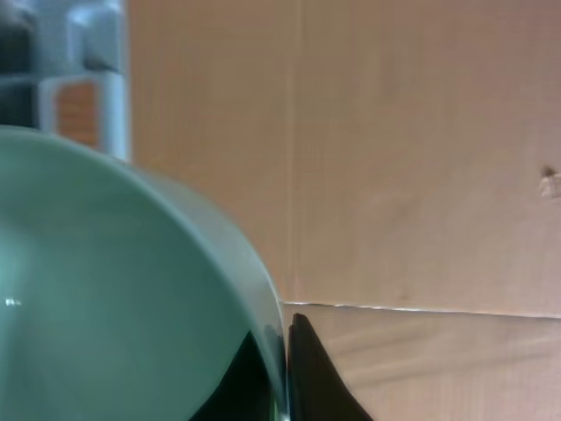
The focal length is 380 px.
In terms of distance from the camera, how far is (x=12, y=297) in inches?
4.74

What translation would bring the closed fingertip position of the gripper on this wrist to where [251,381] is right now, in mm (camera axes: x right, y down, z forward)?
(-3, -4, -28)

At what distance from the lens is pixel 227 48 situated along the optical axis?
0.314 metres

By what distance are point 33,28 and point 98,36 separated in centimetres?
2.9

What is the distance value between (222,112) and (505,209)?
24.0cm

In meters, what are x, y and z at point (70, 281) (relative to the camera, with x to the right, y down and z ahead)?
(-0.068, 0.023, 0.121)

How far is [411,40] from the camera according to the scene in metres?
0.292

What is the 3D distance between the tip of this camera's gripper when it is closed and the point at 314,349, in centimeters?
2.0

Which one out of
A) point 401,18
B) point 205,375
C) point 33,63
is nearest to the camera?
point 205,375

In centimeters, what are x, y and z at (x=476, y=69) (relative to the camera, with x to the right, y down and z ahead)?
(14.8, -10.6, 28.7)

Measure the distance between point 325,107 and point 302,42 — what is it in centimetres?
5.5

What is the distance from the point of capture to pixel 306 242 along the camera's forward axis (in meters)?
0.325

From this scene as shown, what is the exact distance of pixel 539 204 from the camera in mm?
293

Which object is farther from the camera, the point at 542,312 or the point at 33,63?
the point at 542,312

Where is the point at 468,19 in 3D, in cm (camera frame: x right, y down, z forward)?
(14.0, -14.3, 28.4)

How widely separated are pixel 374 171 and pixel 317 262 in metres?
0.090

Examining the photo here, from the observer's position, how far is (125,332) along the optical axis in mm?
120

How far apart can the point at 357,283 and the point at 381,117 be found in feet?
0.453

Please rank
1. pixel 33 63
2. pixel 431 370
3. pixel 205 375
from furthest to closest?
pixel 431 370, pixel 33 63, pixel 205 375

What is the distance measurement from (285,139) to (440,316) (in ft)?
0.637

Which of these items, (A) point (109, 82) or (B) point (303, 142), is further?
(B) point (303, 142)

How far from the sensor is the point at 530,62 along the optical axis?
281 mm

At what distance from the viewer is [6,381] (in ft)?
0.388

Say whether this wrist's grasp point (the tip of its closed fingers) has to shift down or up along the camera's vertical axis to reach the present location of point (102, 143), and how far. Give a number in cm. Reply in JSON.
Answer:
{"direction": "up", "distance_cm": 6.6}

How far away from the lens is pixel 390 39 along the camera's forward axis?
0.294 metres

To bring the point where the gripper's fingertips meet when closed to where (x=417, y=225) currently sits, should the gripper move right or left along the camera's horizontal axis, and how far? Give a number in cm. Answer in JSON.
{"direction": "right", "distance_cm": 11.3}
